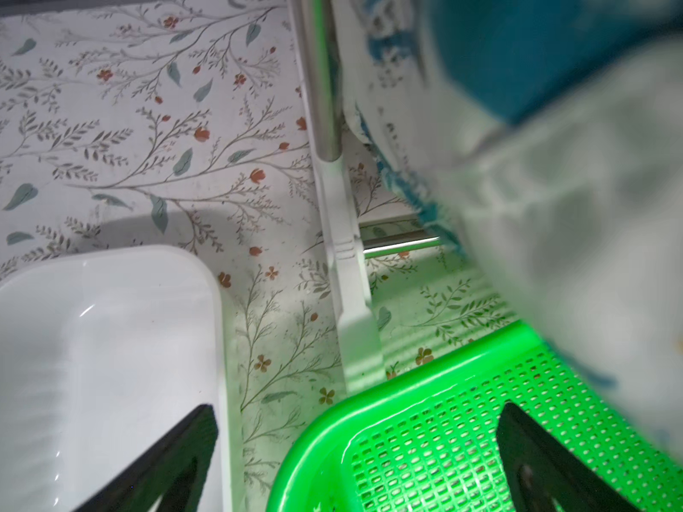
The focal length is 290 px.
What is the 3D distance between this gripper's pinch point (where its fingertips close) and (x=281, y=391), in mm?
173

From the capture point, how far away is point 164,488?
0.073 m

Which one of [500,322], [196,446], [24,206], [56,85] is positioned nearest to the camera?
[196,446]

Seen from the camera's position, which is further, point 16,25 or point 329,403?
point 16,25

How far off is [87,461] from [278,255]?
0.208 meters

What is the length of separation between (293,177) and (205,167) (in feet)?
0.291

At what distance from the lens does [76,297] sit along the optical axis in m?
0.243

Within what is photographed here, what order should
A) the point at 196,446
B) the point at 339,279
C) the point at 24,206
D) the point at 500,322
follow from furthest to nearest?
the point at 24,206
the point at 500,322
the point at 339,279
the point at 196,446

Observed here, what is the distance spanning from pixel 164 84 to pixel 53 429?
0.313m

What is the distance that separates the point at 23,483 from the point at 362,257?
28.2 cm

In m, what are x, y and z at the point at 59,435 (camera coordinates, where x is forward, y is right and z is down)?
(0.234, -0.219, 0.131)

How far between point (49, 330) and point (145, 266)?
9.9cm

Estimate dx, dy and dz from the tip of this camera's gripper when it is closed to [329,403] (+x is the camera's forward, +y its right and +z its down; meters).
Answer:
(0.152, -0.014, 0.069)

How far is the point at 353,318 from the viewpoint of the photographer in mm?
222

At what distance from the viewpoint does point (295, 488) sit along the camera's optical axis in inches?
6.00

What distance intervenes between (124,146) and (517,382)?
434 mm

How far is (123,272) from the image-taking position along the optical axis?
0.748ft

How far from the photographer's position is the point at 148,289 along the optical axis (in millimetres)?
259

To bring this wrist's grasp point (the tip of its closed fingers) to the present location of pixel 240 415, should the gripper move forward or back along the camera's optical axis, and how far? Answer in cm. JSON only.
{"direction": "forward", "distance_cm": 13.6}

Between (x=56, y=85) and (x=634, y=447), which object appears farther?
(x=56, y=85)

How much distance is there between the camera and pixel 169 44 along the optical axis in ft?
1.086

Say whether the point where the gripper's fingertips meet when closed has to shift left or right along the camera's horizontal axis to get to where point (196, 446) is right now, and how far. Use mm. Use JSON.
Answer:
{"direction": "left", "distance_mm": 47}

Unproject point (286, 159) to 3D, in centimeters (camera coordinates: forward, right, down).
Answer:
(30.1, -5.7, -9.4)

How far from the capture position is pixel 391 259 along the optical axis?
0.904 feet

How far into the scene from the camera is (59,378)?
0.242 meters

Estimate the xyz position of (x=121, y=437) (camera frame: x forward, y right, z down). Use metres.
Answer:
(0.237, -0.174, 0.135)

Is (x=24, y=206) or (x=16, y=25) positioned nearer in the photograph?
(x=24, y=206)
